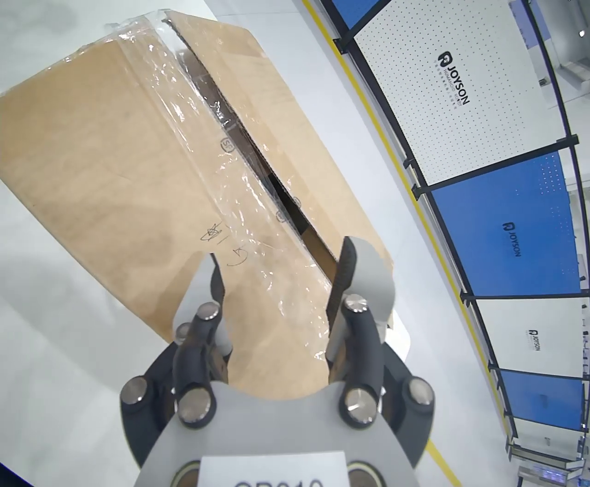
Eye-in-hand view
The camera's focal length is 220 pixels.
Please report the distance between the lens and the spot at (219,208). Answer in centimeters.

15.8 centimeters

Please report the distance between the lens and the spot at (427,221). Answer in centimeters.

229.3 centimeters

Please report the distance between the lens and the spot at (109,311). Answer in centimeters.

24.8 centimeters

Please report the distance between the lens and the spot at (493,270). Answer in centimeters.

228.5 centimeters

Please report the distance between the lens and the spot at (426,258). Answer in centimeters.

215.4 centimeters

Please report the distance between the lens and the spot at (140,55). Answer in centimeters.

13.3 centimeters

